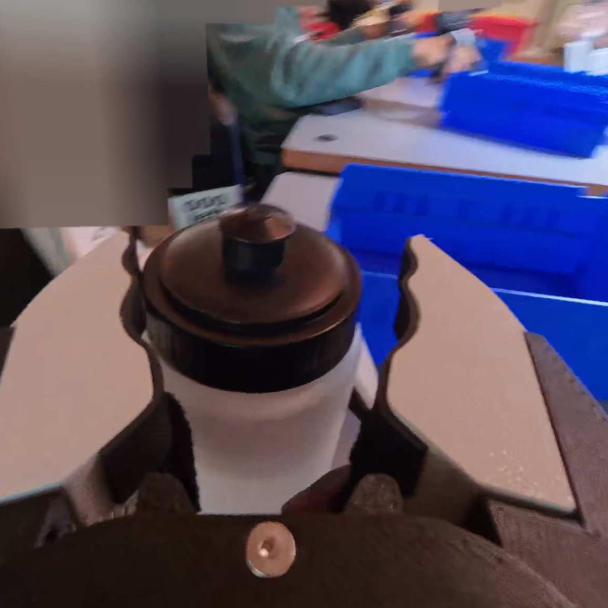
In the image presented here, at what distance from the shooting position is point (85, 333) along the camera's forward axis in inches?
3.27

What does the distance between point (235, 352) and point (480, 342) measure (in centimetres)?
5.5

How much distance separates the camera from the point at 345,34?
3.633ft

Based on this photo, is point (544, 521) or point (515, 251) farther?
point (515, 251)

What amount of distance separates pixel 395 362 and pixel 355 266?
0.053 metres

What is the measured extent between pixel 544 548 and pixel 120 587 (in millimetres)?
52

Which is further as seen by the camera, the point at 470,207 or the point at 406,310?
the point at 470,207

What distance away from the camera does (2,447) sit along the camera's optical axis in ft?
0.209

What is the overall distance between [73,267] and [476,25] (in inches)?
78.89

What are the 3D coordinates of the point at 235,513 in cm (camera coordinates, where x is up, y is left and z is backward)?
(-7.0, 2.4, -15.0)

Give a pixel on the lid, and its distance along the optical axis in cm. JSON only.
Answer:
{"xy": [248, 306], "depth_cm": 10.8}

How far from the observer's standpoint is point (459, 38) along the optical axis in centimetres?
84.1

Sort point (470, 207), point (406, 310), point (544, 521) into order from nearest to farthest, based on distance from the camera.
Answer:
1. point (544, 521)
2. point (406, 310)
3. point (470, 207)

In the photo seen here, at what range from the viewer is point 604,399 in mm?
372

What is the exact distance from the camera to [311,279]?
0.388 feet

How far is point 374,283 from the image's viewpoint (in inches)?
11.99

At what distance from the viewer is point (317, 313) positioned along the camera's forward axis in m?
0.112

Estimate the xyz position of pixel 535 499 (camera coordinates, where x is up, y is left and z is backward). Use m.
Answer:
(-0.027, -0.032, -0.066)

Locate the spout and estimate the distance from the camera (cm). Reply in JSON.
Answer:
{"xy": [254, 246], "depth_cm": 11.0}
